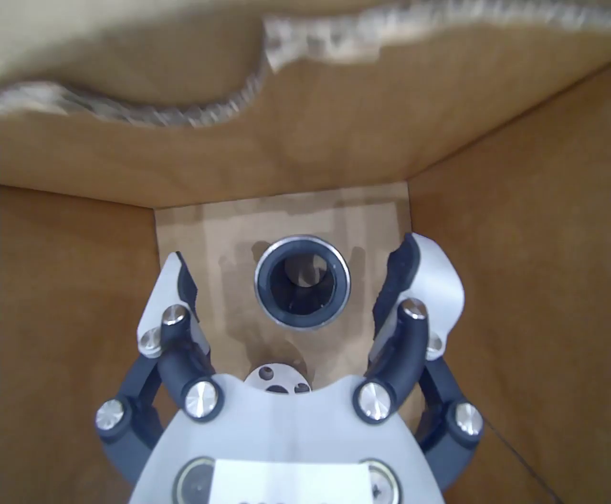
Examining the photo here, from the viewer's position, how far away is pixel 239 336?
197mm

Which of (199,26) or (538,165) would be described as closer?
(199,26)

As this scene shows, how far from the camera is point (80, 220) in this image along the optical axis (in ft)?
0.448

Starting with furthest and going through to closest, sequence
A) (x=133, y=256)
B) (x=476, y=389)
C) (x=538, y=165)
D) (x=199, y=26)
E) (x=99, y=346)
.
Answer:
(x=133, y=256)
(x=99, y=346)
(x=476, y=389)
(x=538, y=165)
(x=199, y=26)

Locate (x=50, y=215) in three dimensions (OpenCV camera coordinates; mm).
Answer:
(-134, -17, 118)

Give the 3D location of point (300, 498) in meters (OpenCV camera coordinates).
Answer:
(0.001, 0.049, 0.041)

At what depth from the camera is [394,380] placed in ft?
0.202

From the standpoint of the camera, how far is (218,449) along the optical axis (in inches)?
1.95

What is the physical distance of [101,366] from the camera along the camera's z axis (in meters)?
0.140

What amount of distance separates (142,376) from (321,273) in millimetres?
124

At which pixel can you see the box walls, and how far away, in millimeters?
(501, 215), 86 millimeters

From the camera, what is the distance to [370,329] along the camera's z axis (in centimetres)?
18.4

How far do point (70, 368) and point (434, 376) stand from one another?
0.181m

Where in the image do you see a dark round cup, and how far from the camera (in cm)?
(301, 281), 17.4 cm

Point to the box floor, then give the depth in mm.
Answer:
(229, 229), 192 mm

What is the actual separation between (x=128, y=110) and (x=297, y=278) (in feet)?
0.453

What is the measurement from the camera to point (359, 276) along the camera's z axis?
0.182 meters

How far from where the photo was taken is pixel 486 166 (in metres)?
0.090

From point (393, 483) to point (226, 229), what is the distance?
7.07 inches
